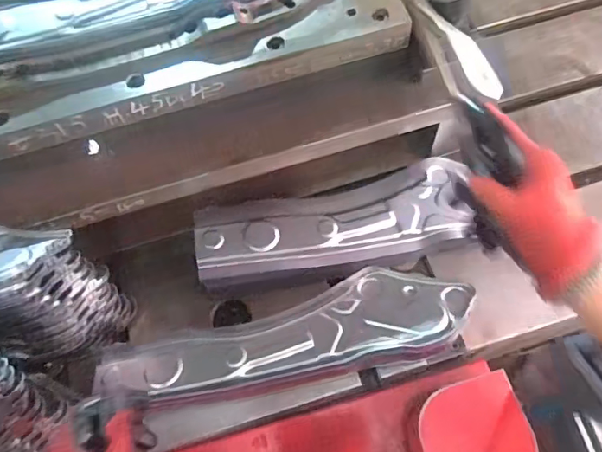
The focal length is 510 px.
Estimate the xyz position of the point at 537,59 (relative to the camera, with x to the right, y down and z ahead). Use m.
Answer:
(0.379, -0.267, 0.826)

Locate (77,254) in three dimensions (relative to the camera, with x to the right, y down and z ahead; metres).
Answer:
(-0.235, 0.030, 0.542)

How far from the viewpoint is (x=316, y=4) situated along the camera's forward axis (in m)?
0.59

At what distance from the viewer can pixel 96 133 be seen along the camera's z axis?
58.9 centimetres

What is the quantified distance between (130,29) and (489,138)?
0.41m

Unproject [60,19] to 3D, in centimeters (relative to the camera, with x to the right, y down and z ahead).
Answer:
(-27.0, -23.1, 57.6)

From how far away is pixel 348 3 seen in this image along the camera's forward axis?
59.1 centimetres

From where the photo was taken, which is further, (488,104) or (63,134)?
(63,134)

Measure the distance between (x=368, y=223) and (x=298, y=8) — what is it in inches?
10.62

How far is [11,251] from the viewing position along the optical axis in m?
0.53

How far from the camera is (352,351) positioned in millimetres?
559

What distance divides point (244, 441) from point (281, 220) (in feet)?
0.91

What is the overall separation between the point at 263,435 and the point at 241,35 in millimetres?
482

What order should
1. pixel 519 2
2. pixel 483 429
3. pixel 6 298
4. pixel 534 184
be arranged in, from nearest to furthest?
pixel 534 184
pixel 6 298
pixel 483 429
pixel 519 2

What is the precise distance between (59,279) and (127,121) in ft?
0.62

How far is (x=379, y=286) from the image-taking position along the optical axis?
622 mm

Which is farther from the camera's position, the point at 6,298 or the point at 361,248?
the point at 361,248

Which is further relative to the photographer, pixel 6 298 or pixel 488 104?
pixel 6 298

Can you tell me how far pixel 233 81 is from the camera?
1.912 feet

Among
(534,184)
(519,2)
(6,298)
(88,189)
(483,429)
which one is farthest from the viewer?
(519,2)

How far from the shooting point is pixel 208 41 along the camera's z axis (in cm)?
57.9

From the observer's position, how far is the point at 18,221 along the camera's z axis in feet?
1.92

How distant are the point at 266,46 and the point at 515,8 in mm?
526
